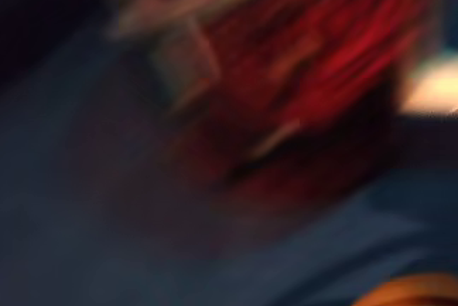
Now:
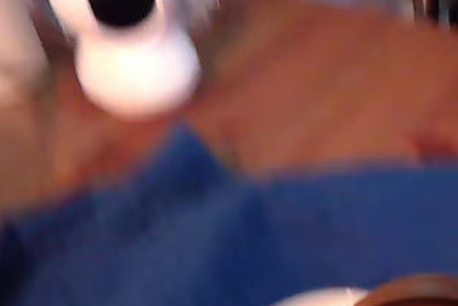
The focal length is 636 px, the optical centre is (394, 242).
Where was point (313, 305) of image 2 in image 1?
out of view
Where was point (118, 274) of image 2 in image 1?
out of view
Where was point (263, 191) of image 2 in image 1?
out of view
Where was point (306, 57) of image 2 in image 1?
out of view
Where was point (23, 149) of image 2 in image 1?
out of view
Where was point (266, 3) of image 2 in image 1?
out of view
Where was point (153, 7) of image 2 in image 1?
out of view
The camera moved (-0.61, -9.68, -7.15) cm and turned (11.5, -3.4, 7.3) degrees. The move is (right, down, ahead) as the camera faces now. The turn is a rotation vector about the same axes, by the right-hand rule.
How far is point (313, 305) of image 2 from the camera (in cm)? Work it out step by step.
In image 1: out of view, so can't triangulate
Depth by eye ≈ 23.6 cm
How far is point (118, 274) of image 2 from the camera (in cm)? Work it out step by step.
In image 1: out of view, so can't triangulate
Depth by eye ≈ 29.6 cm
